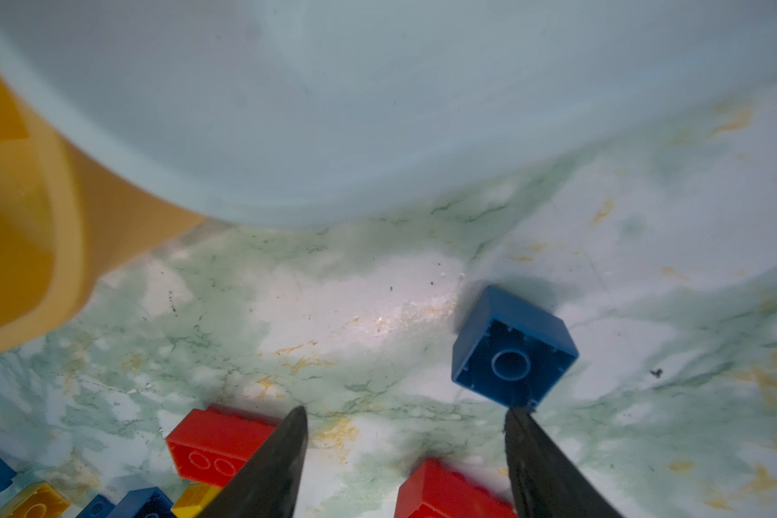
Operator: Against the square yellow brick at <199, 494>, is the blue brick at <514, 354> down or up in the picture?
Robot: up
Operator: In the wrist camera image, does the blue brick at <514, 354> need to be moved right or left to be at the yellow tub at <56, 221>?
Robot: left
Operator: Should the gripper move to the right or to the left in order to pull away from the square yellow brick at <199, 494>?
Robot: right
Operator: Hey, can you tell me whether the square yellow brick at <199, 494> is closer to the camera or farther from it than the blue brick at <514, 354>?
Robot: farther
